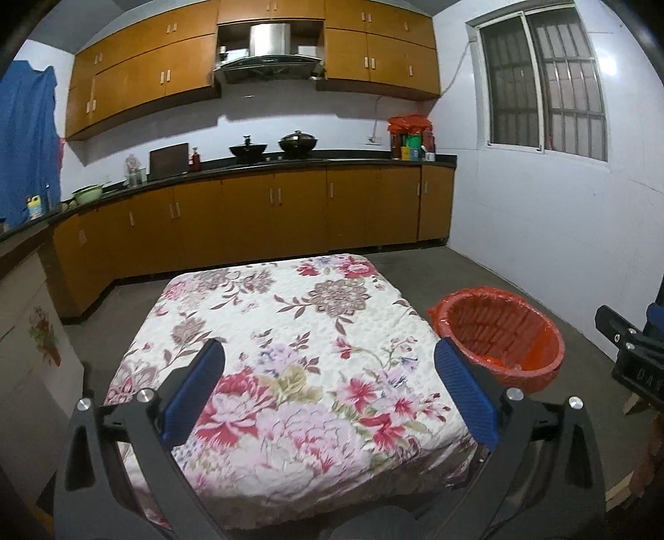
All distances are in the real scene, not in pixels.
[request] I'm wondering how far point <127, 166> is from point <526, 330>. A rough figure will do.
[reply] 107 inches
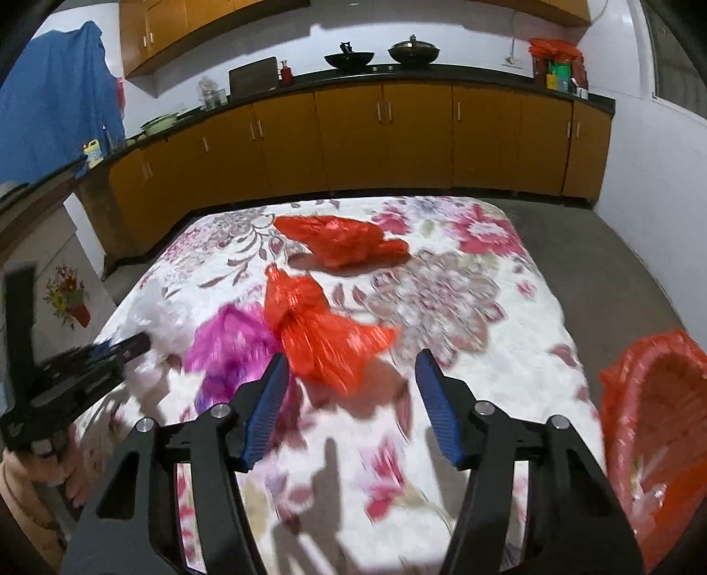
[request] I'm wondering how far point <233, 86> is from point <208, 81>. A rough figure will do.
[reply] 9 inches
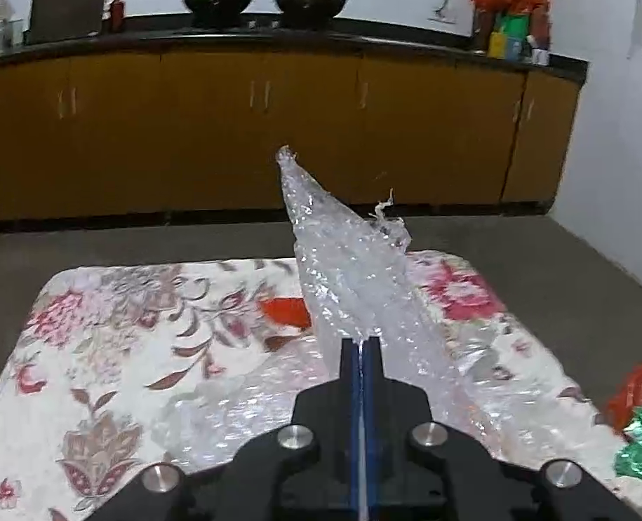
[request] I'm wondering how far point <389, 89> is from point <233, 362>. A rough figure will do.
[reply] 59 inches
